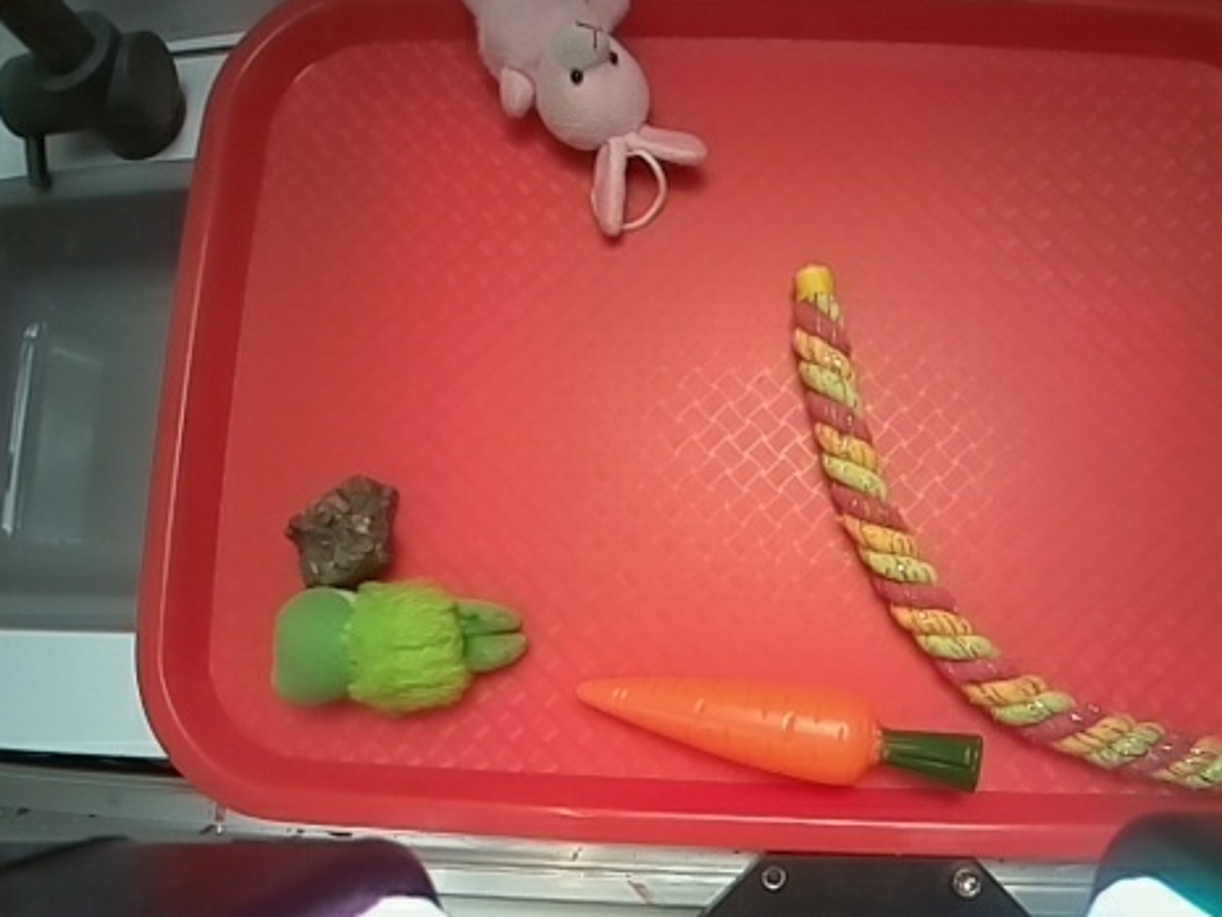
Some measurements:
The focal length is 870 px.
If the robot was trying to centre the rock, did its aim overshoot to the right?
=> Yes
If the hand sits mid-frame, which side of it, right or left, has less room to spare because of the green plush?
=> Left
